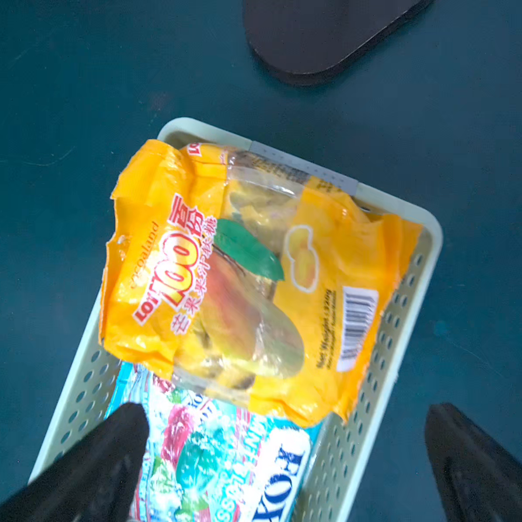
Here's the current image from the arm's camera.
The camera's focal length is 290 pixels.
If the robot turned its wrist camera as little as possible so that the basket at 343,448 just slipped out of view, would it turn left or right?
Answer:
Left.
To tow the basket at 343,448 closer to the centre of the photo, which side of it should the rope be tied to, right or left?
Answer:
Left.
